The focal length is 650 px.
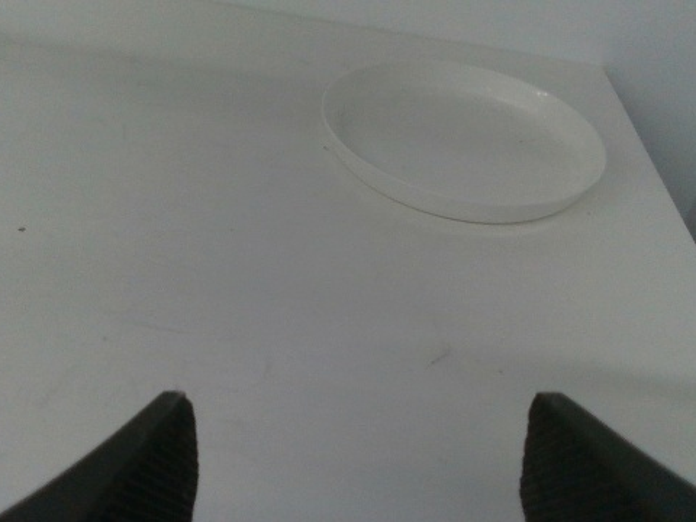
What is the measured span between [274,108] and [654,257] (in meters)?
0.257

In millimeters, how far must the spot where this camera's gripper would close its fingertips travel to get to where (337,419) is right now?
140

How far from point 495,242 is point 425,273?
0.174 feet

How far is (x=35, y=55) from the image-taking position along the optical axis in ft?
1.523

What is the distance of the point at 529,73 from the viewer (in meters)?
0.562

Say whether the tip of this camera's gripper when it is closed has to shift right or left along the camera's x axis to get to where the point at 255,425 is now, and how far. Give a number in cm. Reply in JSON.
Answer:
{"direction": "left", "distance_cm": 3.8}

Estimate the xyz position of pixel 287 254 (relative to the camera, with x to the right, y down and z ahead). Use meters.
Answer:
(-0.031, -0.003, 0.331)

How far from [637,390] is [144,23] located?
45.6cm

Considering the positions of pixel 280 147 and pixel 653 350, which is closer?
pixel 653 350

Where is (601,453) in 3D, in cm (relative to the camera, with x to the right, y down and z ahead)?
(3.5, 2.7, 9.4)

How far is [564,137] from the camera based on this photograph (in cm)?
46.1

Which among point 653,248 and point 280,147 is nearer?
point 653,248

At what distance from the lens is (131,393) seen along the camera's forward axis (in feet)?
0.824

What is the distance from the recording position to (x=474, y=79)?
0.500 m

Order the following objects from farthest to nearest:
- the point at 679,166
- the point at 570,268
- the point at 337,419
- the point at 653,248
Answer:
the point at 679,166 → the point at 653,248 → the point at 570,268 → the point at 337,419

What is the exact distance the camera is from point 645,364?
30.4 cm

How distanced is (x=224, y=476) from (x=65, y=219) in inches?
6.69

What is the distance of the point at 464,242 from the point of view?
360mm

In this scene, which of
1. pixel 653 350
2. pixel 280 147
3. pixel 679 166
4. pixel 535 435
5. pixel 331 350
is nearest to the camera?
pixel 535 435

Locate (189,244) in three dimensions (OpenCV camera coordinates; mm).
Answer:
(-80, -8, 326)

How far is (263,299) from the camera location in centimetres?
30.3

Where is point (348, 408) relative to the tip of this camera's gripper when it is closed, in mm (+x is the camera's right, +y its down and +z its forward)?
(-2, 26, 142)

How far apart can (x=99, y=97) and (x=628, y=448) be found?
0.415 meters

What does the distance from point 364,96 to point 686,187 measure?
36.6 centimetres

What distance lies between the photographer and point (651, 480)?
0.087 metres

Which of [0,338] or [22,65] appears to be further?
[22,65]

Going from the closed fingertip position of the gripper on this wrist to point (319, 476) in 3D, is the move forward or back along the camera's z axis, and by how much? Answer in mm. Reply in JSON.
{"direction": "forward", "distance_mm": 116}
